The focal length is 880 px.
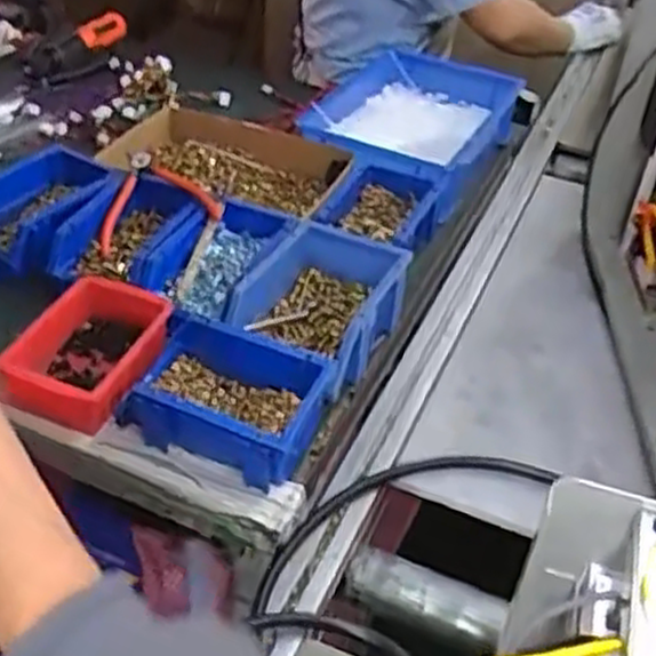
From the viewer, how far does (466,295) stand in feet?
3.230

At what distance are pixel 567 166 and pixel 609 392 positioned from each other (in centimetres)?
48.9

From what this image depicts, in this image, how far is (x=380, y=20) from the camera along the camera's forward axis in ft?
4.791

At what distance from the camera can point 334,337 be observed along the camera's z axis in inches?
33.43

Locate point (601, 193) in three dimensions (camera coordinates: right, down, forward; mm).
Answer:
(333, -163, 1068)

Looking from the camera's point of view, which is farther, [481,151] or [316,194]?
[481,151]

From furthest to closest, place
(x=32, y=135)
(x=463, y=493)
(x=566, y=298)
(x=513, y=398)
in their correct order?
(x=32, y=135)
(x=566, y=298)
(x=513, y=398)
(x=463, y=493)

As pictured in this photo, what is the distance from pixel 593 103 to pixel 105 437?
42.35 inches

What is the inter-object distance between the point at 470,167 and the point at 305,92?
29.1 centimetres

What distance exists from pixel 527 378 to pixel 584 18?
34.99 inches

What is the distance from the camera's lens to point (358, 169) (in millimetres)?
1022

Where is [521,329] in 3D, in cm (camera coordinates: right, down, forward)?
(20.3, 0.2, 92.7)

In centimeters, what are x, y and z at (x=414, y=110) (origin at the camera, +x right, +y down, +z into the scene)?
(11.7, -29.6, 119.1)

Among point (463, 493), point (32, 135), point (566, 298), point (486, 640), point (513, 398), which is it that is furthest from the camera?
point (32, 135)

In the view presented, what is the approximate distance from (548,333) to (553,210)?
27.4 cm

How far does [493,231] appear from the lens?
1079 mm

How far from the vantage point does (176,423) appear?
2.398 ft

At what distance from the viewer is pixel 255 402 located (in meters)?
0.760

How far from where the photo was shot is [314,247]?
889mm

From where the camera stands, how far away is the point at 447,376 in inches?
35.07

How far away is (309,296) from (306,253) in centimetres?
4.6

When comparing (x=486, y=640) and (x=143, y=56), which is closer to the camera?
(x=486, y=640)

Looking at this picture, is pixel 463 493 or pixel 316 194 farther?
pixel 316 194
